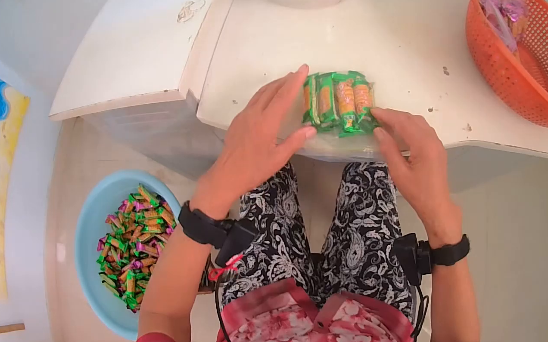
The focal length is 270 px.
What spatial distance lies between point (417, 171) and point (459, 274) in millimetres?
147

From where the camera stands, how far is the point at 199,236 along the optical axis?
0.30m

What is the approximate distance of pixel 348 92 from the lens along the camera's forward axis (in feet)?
1.07

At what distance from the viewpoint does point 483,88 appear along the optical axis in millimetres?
350

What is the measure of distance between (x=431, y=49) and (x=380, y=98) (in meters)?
0.17

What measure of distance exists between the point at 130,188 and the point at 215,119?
0.42 metres

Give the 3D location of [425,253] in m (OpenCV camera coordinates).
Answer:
(0.179, 0.099, 0.269)

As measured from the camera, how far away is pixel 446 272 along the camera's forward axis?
260 millimetres

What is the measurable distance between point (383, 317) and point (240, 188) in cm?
34.0

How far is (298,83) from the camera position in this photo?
29.8cm

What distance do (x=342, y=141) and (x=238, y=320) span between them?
36.0 centimetres

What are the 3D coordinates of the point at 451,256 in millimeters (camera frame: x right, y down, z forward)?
(209, 101, 253)

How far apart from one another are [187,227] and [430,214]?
28.6 cm

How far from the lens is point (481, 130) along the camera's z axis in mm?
332

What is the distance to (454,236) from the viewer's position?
25.8cm

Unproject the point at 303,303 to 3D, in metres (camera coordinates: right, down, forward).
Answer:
(0.045, 0.231, 0.421)

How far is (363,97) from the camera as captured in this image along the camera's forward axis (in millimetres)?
329

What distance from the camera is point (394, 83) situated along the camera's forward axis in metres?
0.37
